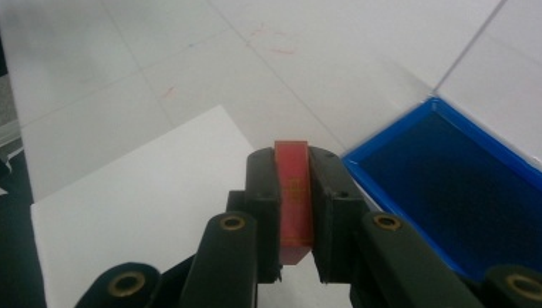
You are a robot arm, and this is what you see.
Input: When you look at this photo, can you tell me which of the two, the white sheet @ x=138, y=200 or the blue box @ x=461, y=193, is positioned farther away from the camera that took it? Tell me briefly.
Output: I'd go with the white sheet.
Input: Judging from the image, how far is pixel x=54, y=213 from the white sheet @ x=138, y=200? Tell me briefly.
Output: About 2.3 inches apart.
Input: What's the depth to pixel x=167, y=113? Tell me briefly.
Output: Roughly 9.4 inches from the viewpoint.
